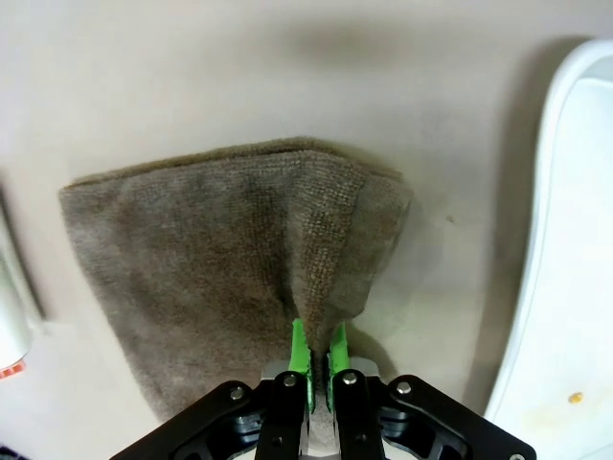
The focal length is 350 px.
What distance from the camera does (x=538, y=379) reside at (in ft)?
0.55

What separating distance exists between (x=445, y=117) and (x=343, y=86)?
41 millimetres

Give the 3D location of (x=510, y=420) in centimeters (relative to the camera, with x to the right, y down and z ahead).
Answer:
(13.5, 12.2, 18.2)

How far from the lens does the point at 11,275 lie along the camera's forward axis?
159 millimetres

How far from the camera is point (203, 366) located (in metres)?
0.17

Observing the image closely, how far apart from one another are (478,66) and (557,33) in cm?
4.6

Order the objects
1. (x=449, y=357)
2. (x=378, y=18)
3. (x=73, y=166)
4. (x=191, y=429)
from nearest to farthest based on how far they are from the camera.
(x=191, y=429)
(x=378, y=18)
(x=73, y=166)
(x=449, y=357)

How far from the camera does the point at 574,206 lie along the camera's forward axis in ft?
0.42

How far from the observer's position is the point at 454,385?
17.7 cm

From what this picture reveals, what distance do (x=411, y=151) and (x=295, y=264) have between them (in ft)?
0.21

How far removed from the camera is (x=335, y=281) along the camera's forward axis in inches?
5.13

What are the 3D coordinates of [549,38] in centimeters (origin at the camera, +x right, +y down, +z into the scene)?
(10.1, -8.2, 10.3)

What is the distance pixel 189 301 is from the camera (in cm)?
16.1

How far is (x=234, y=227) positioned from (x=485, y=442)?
0.12 m

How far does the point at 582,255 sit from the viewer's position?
13.6 cm

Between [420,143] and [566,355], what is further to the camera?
[566,355]

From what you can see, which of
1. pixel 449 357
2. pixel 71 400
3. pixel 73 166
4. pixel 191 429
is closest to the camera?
pixel 191 429

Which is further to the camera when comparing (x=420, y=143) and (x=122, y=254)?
(x=122, y=254)

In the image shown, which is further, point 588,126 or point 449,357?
point 449,357

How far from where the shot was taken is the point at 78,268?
0.17 meters

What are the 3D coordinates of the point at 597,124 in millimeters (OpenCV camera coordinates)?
(130, -51, 111)

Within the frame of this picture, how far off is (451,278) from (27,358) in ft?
1.08

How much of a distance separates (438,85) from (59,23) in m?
0.18
